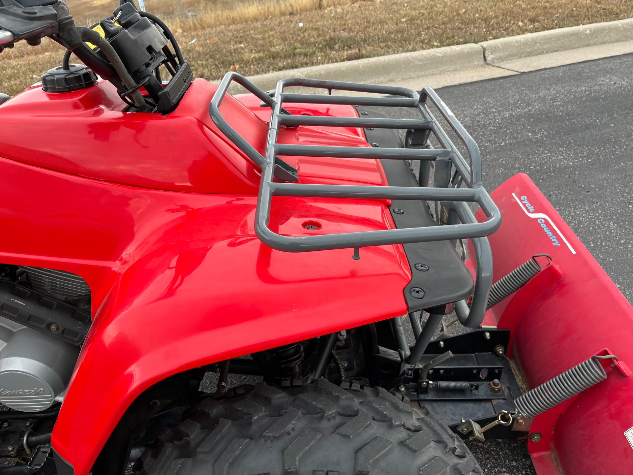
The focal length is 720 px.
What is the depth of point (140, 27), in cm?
129.0
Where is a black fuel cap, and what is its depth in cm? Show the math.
Location: (68, 79)
Edge pixels: (42, 82), (96, 75)
Size in pixels = √((96 - 42)² + (82 - 75)²) = 54 px
Physical size ≈ 10.1 cm
Distance = focal length · physical size / size in pixels = 720 · 10.1 / 54 = 134.7 cm
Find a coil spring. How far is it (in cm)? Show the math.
Location: (561, 388)
Edge pixels: (518, 411), (616, 357)
Size in pixels = √((616 - 518)² + (411 - 357)²) = 112 px
Physical size ≈ 21.1 cm
Distance = focal length · physical size / size in pixels = 720 · 21.1 / 112 = 135.6 cm
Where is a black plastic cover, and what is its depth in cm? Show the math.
Location: (137, 42)
Edge pixels: (121, 6), (150, 70)
Size in pixels = √((150 - 121)² + (70 - 6)²) = 70 px
Physical size ≈ 12.5 cm
Distance = focal length · physical size / size in pixels = 720 · 12.5 / 70 = 128.6 cm
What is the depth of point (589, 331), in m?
1.447
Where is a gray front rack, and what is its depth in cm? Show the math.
Location: (361, 191)
Edge pixels: (214, 97), (492, 232)
Size in pixels = √((492 - 214)² + (232 - 97)²) = 309 px
Physical size ≈ 53.2 cm
Distance = focal length · physical size / size in pixels = 720 · 53.2 / 309 = 124.0 cm
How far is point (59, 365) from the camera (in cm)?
130.5
